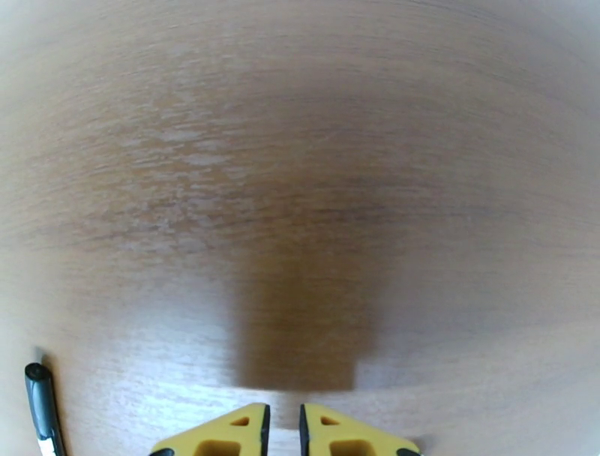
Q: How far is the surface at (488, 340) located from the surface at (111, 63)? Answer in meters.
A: 0.176 m or so.
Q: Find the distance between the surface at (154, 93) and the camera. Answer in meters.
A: It's 0.087 m away.
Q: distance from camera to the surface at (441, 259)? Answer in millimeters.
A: Somewhere near 95 mm.
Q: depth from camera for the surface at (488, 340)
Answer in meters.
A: Around 0.100 m.
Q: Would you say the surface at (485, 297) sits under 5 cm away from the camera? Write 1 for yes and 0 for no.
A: 0
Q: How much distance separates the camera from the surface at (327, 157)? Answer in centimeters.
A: About 9.0 cm from the camera.
